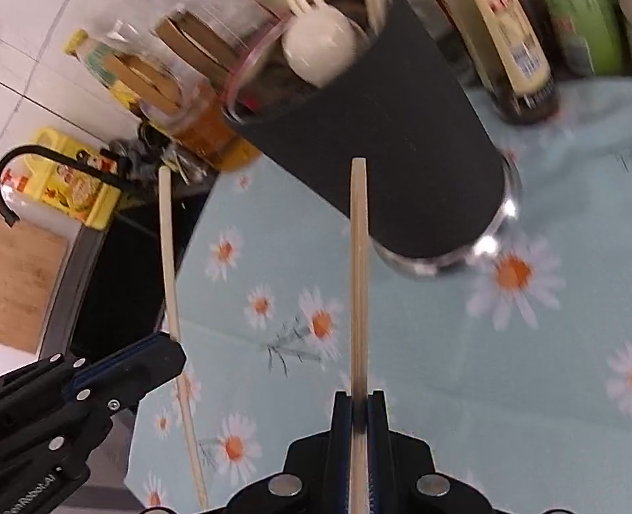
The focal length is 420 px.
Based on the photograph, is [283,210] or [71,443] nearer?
[71,443]

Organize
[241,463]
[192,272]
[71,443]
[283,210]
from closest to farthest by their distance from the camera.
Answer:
[71,443], [241,463], [283,210], [192,272]

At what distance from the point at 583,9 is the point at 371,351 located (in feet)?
0.934

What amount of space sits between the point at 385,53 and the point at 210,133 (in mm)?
342

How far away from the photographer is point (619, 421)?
0.527 ft

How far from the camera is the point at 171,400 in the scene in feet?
1.350

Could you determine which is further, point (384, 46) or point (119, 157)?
point (119, 157)

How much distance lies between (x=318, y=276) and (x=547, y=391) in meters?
0.202

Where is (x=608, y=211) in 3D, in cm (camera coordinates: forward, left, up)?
(20.8, -17.8, 3.3)

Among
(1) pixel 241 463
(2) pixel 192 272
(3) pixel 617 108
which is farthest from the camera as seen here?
(2) pixel 192 272

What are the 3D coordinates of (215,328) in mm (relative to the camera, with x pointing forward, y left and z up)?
(404, 102, -70)

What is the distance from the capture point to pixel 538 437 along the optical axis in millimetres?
186

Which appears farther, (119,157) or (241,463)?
(119,157)

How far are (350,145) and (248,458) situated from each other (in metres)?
0.263

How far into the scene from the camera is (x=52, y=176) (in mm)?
705

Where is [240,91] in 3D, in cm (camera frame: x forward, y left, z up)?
(21.4, 4.3, 9.2)

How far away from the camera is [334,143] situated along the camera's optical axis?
0.580ft

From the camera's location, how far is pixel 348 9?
0.645 ft

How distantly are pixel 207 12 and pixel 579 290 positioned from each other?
0.353 metres

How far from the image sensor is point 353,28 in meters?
0.197

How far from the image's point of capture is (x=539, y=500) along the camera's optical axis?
0.169 metres

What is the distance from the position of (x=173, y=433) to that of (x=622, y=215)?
1.441ft

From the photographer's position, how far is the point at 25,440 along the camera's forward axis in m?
0.120
